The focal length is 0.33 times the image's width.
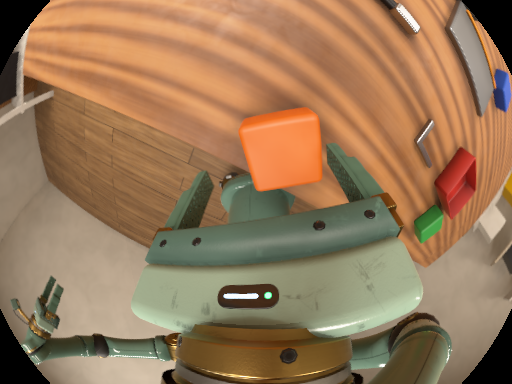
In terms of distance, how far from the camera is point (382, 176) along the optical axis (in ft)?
0.810

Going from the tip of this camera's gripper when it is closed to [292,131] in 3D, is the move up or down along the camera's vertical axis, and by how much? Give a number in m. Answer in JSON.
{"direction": "up", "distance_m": 0.039}

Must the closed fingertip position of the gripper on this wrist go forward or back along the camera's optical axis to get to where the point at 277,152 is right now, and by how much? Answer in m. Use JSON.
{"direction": "forward", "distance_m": 0.032}

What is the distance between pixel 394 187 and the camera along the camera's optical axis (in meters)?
0.259

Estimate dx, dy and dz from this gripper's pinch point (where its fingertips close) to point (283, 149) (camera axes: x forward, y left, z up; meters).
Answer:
(0.029, -0.021, 0.023)

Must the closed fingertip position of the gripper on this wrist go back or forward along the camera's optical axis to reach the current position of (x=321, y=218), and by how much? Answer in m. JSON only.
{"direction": "back", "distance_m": 0.091}

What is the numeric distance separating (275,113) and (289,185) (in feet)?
0.296

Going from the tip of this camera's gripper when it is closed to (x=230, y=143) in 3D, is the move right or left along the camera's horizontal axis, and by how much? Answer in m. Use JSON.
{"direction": "left", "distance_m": 0.045}

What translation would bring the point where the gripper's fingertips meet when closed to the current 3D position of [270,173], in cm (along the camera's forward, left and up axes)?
(4.9, -0.8, -0.2)

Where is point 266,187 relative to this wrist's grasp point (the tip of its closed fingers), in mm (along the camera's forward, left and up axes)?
(62, -4, -18)

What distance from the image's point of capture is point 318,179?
0.202 m

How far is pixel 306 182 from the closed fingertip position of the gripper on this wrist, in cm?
7.8

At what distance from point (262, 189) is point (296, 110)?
0.106 metres

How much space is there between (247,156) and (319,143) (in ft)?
0.270

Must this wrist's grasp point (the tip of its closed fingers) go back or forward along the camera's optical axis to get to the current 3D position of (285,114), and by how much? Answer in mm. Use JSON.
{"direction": "forward", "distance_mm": 21}

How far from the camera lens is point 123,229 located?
1.803 meters

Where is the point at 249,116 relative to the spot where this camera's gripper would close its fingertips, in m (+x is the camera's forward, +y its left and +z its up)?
(0.054, 0.018, 0.074)

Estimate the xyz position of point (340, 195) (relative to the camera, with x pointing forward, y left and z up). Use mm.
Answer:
(278, -151, -6)

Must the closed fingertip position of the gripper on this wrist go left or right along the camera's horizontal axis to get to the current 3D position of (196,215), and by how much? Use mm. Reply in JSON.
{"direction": "left", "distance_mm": 55}

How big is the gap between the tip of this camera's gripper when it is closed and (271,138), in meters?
0.040
